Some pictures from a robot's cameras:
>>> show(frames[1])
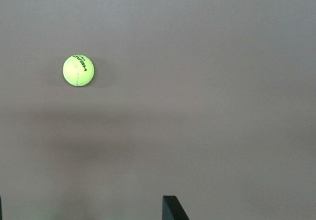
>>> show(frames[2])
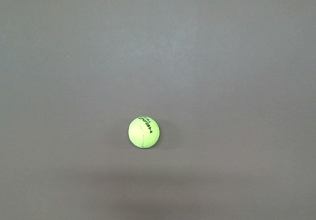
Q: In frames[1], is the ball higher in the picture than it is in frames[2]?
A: yes
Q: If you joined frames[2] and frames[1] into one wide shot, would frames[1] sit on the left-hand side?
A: no
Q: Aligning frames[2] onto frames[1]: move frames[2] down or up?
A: up
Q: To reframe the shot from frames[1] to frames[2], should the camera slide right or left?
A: left
